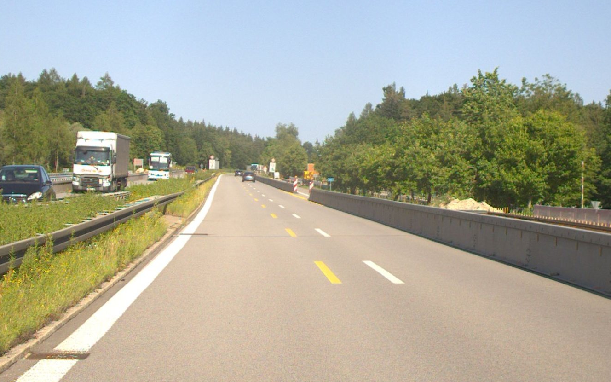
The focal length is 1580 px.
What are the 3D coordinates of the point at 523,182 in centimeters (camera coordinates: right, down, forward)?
(939, -39, 6817)

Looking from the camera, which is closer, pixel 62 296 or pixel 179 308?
pixel 62 296

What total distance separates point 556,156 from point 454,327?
52666 millimetres

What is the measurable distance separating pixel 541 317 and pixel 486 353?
359 cm

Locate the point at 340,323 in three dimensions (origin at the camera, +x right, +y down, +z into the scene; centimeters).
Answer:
(37, 137, 1646)

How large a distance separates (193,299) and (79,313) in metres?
2.78

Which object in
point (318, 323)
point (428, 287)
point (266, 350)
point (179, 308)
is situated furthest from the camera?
point (428, 287)

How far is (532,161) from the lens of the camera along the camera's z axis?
224 feet

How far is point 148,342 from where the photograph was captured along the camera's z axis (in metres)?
14.5

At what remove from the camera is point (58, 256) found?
18.6 meters

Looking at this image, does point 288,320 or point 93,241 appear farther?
point 93,241

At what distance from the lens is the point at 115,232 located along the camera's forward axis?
28.5 m

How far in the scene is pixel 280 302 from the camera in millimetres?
19116

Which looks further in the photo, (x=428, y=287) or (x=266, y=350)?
(x=428, y=287)

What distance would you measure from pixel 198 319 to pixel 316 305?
2181mm

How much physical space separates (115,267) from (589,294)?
6448 mm

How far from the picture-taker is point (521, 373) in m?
12.3

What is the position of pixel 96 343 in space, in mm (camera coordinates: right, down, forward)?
(-1892, 1371, 14267)

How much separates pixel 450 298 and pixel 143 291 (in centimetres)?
409

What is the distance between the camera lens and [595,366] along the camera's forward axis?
12.8 meters

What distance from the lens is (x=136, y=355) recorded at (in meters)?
13.4

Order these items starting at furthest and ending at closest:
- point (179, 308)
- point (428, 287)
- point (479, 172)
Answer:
point (479, 172), point (428, 287), point (179, 308)

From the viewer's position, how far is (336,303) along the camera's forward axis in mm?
19044
